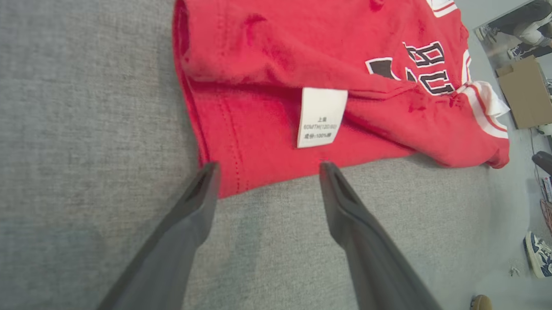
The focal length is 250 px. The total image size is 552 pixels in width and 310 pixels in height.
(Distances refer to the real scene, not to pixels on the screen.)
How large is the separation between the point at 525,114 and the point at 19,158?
325.4 centimetres

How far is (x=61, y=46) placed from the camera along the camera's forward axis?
0.092 m

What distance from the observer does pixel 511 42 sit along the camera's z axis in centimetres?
273.5

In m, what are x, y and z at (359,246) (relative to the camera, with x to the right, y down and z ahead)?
(0.023, 0.026, 0.071)

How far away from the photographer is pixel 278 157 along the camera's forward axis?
13.2 centimetres

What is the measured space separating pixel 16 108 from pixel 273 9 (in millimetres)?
141

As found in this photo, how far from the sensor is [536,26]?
7.748 ft

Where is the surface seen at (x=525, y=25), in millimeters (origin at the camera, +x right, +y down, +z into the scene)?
(2491, -1296, 2469)

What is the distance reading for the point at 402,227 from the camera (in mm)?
203

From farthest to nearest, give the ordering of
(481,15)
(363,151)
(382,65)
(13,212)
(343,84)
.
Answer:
(481,15)
(382,65)
(363,151)
(343,84)
(13,212)

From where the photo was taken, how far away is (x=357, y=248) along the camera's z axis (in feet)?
0.233

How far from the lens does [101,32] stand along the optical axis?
0.101 m

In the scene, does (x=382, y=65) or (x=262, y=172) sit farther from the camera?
(x=382, y=65)

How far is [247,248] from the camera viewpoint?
4.92 inches

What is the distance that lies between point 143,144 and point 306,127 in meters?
0.079

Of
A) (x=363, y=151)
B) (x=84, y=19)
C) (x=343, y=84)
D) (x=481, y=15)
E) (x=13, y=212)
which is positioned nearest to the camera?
(x=13, y=212)

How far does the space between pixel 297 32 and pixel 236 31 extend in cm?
7.4

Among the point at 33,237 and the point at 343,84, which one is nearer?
the point at 33,237

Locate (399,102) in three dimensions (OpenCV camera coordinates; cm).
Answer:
(9.2, -4.0, 19.1)

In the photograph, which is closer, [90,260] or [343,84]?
[90,260]

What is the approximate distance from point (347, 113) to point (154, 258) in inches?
5.14

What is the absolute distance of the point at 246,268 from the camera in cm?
12.4
